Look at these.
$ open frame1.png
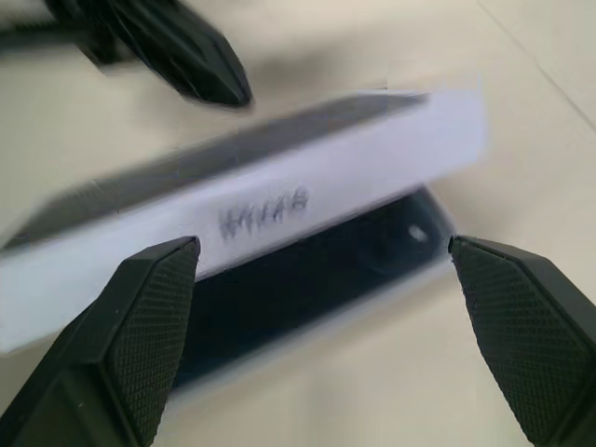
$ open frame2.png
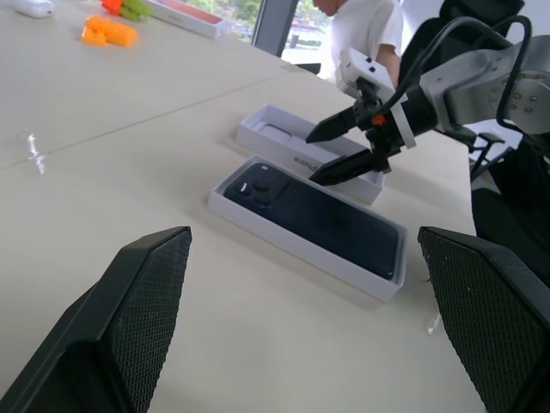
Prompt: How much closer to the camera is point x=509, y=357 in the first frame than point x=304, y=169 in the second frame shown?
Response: 31.5 cm

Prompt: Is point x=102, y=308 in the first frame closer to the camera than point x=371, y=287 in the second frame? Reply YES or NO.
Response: YES

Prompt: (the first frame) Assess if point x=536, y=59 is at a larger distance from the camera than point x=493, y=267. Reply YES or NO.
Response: YES

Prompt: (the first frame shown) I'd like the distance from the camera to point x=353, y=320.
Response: About 17.1 cm

